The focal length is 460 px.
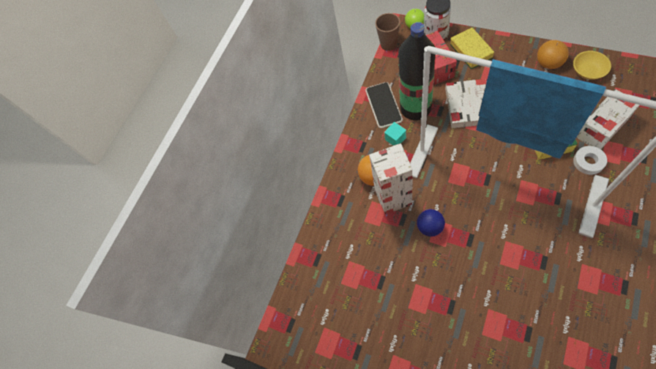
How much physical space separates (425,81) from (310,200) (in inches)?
39.95

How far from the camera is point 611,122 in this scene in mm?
1100

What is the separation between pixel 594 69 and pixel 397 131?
1.866 ft

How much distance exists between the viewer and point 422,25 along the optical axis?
101.0 cm

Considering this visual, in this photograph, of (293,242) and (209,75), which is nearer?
(209,75)

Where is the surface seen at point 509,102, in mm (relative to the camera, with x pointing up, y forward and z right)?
(159, 878, 350)

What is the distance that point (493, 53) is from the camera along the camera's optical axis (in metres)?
1.294

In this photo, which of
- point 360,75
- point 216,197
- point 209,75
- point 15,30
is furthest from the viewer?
point 360,75

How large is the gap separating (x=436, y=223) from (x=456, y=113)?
0.337 m

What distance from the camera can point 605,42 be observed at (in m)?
2.133

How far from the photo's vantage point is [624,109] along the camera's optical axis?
1109mm

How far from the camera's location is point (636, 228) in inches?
41.56

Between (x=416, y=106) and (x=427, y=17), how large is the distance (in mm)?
284

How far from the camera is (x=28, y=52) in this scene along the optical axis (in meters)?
1.816

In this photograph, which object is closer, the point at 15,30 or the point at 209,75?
the point at 209,75

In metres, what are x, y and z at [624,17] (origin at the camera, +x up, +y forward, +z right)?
(0.799, 2.176, 1.415)

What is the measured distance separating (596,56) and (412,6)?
1.343 metres

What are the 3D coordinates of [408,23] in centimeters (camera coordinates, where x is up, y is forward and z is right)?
(48.8, 137.6, 24.4)

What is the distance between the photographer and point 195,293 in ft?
3.954

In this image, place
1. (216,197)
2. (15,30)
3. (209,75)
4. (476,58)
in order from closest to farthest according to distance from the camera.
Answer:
(476,58) → (209,75) → (216,197) → (15,30)

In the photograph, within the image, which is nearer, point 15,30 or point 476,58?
point 476,58

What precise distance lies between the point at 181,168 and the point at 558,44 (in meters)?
1.021

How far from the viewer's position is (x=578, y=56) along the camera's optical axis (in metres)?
1.242
